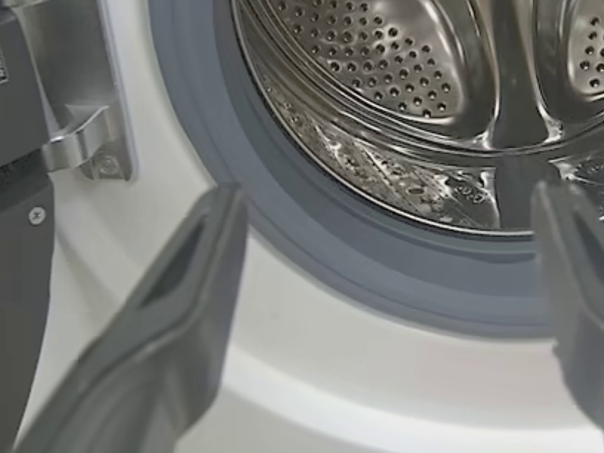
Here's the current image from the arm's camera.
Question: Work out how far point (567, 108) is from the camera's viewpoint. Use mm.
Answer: It's 716 mm away.

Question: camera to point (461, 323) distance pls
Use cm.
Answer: About 40.0 cm from the camera.

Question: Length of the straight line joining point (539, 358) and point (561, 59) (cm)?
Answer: It's about 39.2 cm.

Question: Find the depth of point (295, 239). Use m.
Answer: Close to 0.391 m.

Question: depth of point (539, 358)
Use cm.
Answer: The depth is 40.8 cm.

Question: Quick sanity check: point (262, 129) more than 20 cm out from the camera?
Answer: yes

